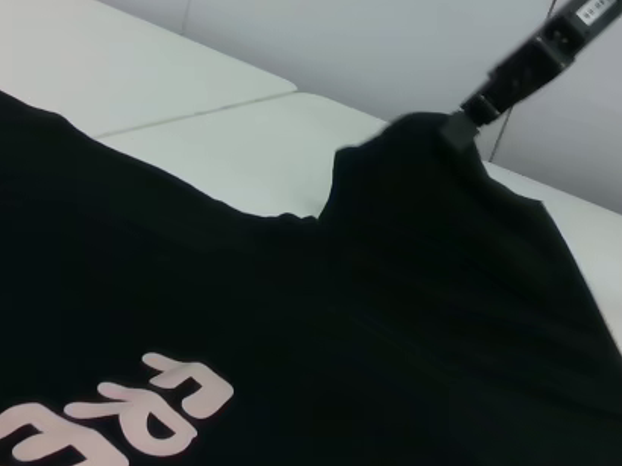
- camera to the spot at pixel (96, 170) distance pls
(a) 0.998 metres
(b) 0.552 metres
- b
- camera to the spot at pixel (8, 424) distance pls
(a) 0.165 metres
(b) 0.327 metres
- b
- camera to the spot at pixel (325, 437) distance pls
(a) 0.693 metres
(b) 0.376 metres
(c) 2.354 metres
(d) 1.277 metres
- b
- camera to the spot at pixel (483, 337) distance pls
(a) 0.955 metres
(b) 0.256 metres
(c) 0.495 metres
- c
